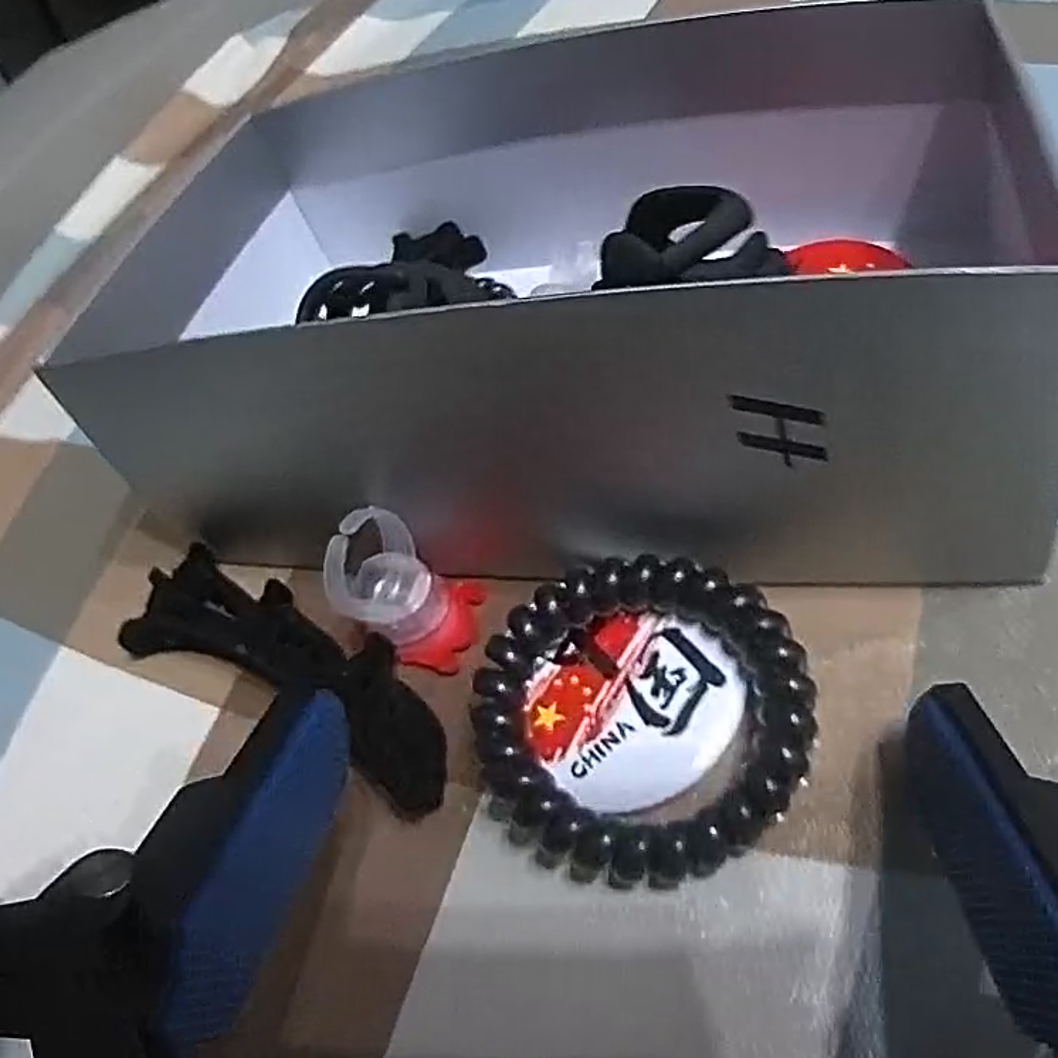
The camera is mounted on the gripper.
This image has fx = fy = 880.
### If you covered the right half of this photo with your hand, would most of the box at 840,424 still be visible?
No.

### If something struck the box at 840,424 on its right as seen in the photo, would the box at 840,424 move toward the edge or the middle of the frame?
The middle.

